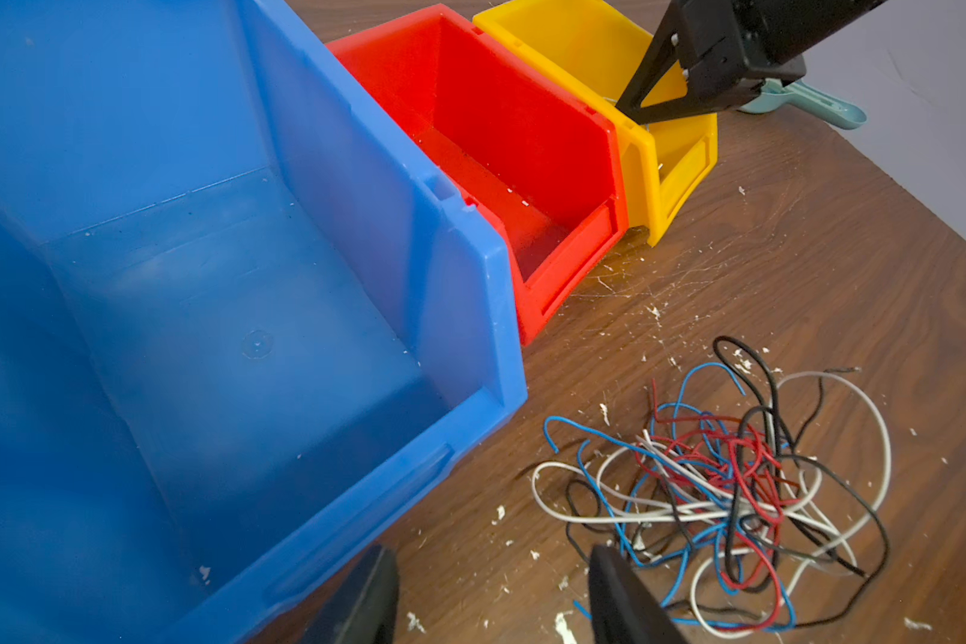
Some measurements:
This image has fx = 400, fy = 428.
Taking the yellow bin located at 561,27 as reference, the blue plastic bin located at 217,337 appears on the left side in the photo.
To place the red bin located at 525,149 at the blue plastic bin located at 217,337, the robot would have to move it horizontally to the left in the image.
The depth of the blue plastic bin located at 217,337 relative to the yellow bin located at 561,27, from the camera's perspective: closer.
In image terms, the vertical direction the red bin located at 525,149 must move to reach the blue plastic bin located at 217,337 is down.
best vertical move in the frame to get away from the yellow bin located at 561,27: down
